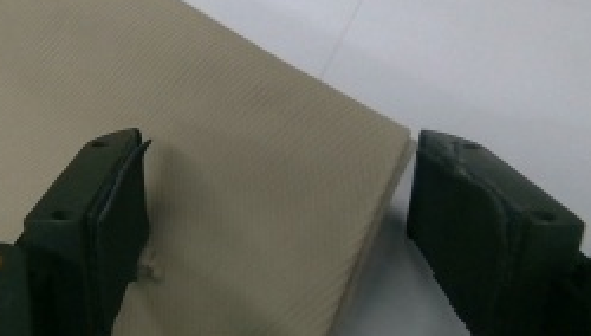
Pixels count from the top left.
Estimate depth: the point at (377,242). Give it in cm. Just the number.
10.0
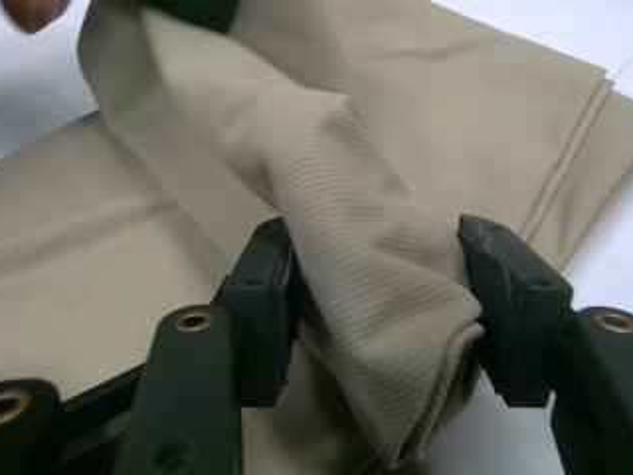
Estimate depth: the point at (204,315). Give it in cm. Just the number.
7.0
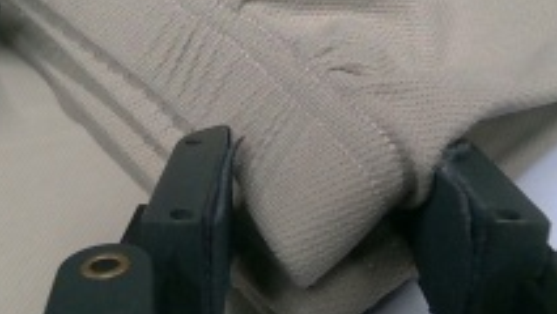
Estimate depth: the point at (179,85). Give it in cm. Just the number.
11.0
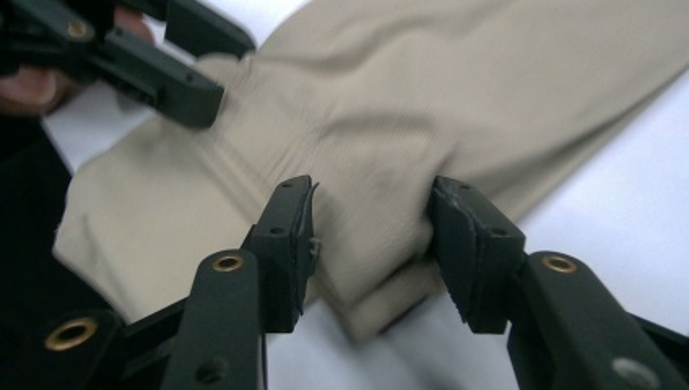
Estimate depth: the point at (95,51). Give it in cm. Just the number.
11.9
